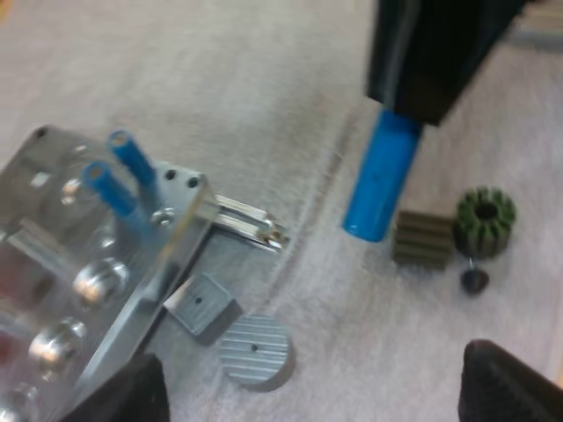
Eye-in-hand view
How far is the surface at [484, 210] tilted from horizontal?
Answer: 13 degrees
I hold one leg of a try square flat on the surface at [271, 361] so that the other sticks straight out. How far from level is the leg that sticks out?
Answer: 89 degrees
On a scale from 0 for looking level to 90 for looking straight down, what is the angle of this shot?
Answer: 58 degrees
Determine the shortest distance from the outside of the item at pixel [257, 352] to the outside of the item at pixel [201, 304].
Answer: 1.3 centimetres
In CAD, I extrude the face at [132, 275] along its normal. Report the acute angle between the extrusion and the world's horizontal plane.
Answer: 88 degrees
